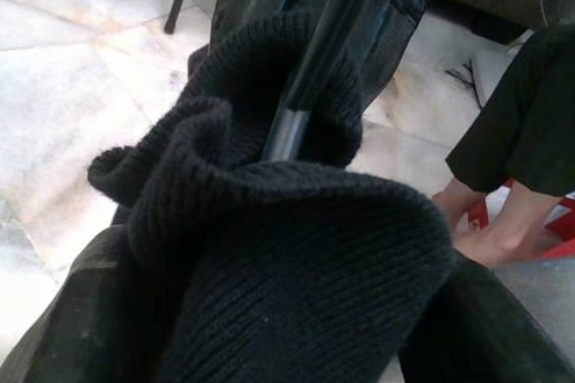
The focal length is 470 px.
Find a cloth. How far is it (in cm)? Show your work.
Location: (304, 265)
Opposite edges: (138, 262), (447, 233)
Size in the image = √((447 − 138)² + (262 − 233)²) = 310 px
Physical size ≈ 4.2 cm
Distance = focal length × physical size ÷ size in the image = 470 × 4.2 ÷ 310 = 6.4 cm
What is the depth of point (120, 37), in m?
1.063
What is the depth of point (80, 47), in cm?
102.1
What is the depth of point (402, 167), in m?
1.091
